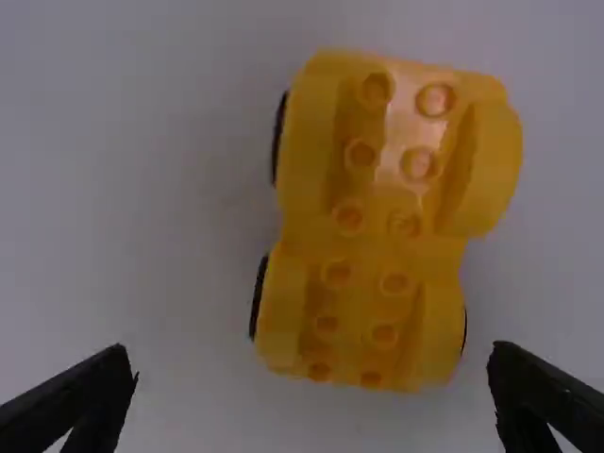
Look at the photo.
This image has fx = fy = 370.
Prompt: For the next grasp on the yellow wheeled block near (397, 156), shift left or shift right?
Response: Right, judging by the image.

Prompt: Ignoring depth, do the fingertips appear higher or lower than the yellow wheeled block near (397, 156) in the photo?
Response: In the photo, the fingertips appear lower than the yellow wheeled block near (397, 156).

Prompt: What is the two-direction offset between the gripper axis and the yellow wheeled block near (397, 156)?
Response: Move 0.021 metres right and 0.049 metres up.

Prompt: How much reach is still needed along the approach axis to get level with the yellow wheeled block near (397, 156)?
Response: 0.020 metres forward.

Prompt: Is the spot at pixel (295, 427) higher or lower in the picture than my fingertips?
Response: The spot at pixel (295, 427) is lower in the picture.

